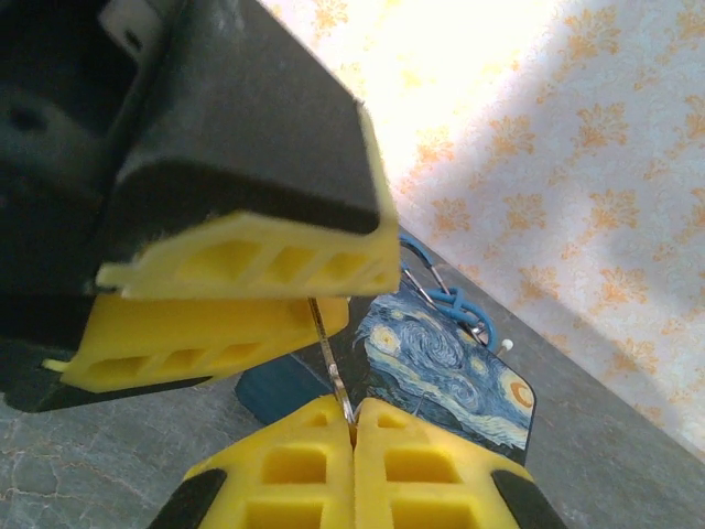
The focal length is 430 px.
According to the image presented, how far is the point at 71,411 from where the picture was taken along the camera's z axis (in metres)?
0.234

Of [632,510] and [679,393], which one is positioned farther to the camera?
[679,393]

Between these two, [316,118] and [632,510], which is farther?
[632,510]

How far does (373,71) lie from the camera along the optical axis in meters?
0.554

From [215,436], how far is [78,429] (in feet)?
0.239

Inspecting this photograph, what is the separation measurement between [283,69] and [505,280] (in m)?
0.549

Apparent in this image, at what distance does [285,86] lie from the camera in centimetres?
6.4

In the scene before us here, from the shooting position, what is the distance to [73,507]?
20.6 centimetres

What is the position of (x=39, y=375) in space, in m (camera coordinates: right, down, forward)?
(-0.049, 0.018, 0.065)

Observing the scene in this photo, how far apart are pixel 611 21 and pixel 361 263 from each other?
498 millimetres

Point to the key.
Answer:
[328,357]

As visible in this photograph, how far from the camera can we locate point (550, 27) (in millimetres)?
454

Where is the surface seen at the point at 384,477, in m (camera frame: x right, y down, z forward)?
(0.004, 0.032, 0.063)

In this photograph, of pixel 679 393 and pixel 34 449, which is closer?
pixel 34 449

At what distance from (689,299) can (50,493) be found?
23.55 inches

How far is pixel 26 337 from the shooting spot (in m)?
0.061

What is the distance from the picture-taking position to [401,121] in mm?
561

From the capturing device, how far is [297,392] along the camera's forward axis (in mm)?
249
